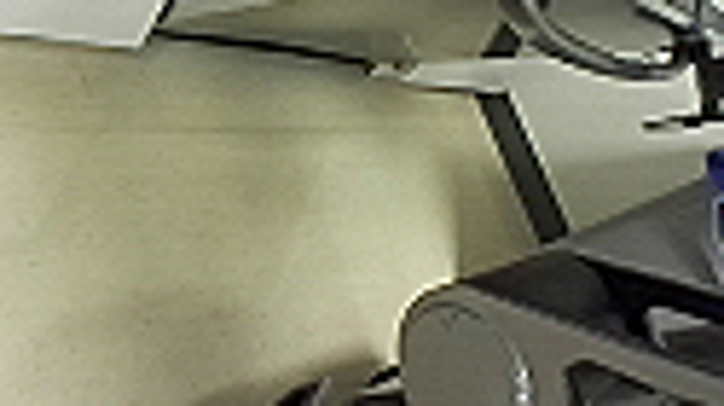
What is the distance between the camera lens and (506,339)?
36.8 centimetres

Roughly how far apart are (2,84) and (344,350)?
0.721m

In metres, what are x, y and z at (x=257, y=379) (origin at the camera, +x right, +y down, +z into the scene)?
(-0.172, 0.295, 0.909)

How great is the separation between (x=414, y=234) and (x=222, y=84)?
559 mm

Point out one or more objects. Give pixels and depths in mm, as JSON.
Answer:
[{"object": "floor", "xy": [124, 223], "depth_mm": 874}]

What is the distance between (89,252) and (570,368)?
2.422 ft

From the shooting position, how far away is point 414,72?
1.278 metres

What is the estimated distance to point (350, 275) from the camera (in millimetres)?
1111

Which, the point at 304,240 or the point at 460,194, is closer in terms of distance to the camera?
the point at 304,240

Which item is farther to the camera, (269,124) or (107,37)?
(269,124)

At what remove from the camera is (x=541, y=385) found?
0.344 metres

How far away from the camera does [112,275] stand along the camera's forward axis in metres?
0.838

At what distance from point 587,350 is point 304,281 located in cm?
75.5

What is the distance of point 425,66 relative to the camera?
1.231m

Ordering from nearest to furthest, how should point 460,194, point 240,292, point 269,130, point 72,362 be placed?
point 72,362 → point 240,292 → point 269,130 → point 460,194

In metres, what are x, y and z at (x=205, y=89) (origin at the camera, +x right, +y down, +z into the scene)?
(-0.311, -0.227, 1.067)

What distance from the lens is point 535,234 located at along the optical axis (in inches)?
64.60

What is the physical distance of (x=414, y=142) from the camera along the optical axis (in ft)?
4.718
